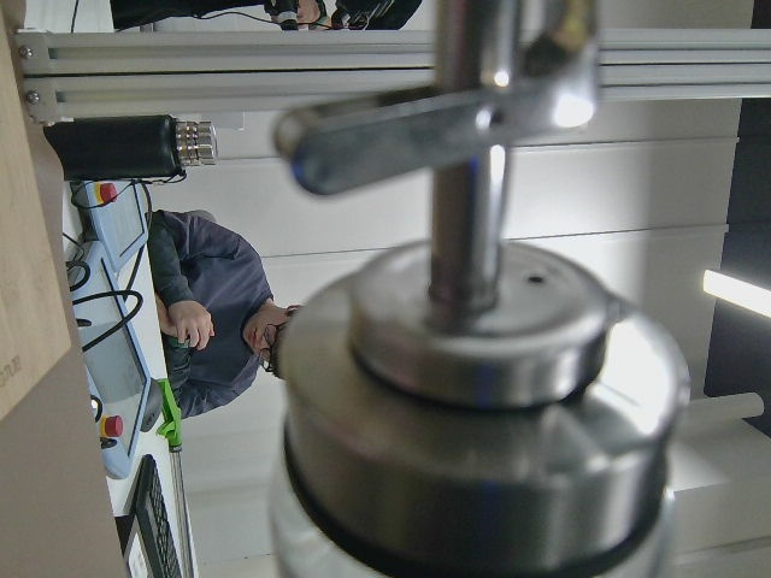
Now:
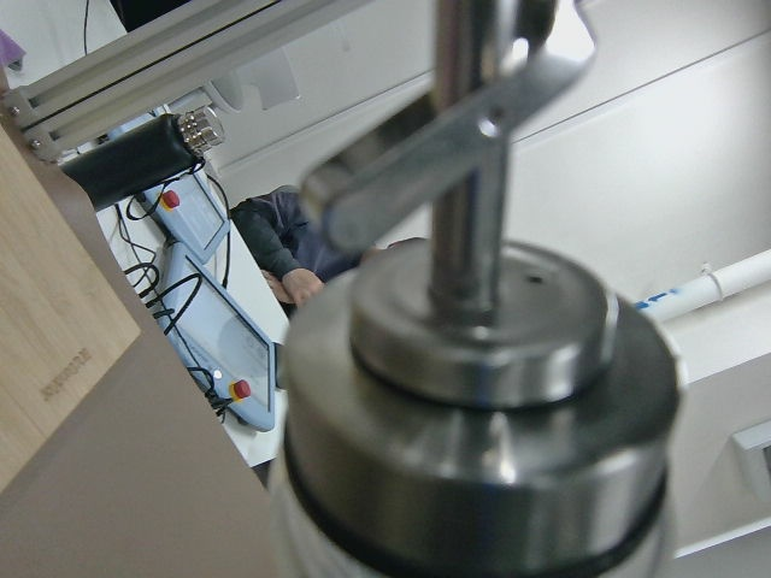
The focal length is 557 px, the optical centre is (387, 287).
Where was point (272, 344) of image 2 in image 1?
[149, 379]
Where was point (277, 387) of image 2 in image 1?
[143, 427]
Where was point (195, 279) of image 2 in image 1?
[103, 287]
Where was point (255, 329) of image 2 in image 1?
[140, 357]
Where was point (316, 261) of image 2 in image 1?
[211, 299]
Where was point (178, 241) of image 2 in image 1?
[99, 240]
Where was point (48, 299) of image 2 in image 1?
[0, 285]
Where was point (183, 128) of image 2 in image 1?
[180, 135]
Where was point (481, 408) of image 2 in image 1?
moved
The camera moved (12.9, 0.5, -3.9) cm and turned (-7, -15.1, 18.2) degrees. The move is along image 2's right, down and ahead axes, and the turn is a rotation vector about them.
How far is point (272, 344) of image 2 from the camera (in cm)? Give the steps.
Match in image 1: (149, 379)
Lens distortion: small
With the camera's turn undone = (149, 379) rotated by (7, 15.1, -18.2) degrees = (335, 349)
Shift in x = 335 − 272 = 63 px
Pixels from centre = 335 − 387 = -52 px
Depth = (focal length × move right − pixels from centre × move ahead) / shift = (557 × 12.9 − (-52) × (-3.9)) / 63 = (7185.3 − 202.8) / 63 = 6982.5 / 63 = 110.8 cm
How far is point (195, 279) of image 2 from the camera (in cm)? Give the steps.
Match in image 1: (103, 287)
Lens distortion: small
With the camera's turn undone = (103, 287) rotated by (7, 15.1, -18.2) degrees = (270, 282)
Shift in x = 270 − 195 = 75 px
Pixels from centre = 270 − 387 = -117 px
Depth = (focal length × move right − pixels from centre × move ahead) / shift = (557 × 12.9 − (-117) × (-3.9)) / 75 = (7185.3 − 456.3) / 75 = 6729 / 75 = 89.7 cm
